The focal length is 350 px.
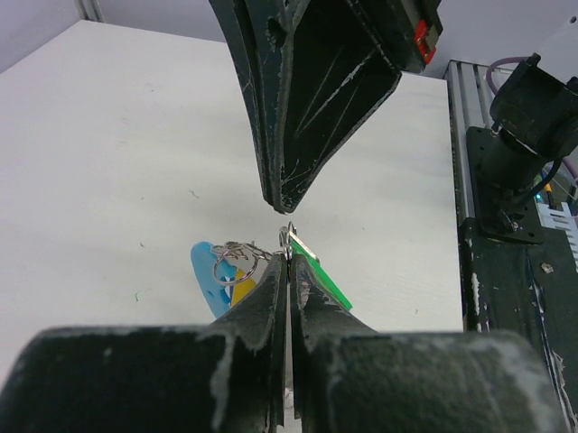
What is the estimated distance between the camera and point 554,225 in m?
0.409

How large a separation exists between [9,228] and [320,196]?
0.340 m

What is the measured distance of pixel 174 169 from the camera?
17.29 inches

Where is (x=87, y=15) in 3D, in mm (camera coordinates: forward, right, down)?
(711, -424, -409)

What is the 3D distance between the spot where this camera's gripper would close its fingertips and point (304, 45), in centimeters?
8.4

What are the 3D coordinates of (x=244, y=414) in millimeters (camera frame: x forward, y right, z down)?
(45, -7, 26)

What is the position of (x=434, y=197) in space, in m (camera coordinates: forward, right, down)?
(0.433, 0.173, -0.023)

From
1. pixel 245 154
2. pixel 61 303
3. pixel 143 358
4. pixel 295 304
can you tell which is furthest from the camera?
pixel 245 154

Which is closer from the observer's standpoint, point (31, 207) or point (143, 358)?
point (143, 358)

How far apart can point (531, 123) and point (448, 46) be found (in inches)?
14.25

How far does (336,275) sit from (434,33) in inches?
10.12

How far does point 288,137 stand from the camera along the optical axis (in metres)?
0.142

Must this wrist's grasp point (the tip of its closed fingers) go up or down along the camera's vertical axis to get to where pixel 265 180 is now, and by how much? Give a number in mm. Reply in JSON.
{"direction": "up", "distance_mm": 35}

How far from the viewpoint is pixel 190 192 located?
0.415 m

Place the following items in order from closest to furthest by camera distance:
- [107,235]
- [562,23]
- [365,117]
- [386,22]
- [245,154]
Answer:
[386,22] → [365,117] → [107,235] → [245,154] → [562,23]

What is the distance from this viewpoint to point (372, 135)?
501 mm

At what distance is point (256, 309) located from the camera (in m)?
0.088

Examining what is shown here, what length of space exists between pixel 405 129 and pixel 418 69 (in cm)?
39.5

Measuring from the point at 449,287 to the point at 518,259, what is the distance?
9.1 cm

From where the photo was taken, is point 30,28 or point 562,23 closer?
point 562,23

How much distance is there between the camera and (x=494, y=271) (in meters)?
0.365

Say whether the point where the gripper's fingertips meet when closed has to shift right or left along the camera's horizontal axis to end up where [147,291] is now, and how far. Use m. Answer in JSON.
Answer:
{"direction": "left", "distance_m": 0.138}

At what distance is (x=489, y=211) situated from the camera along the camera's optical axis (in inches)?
16.03

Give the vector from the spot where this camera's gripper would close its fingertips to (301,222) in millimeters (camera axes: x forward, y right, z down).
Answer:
(247, 10, -12)

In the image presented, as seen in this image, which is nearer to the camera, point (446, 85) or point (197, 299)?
point (197, 299)

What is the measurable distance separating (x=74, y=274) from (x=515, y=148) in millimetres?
480

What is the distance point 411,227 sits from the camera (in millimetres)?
400
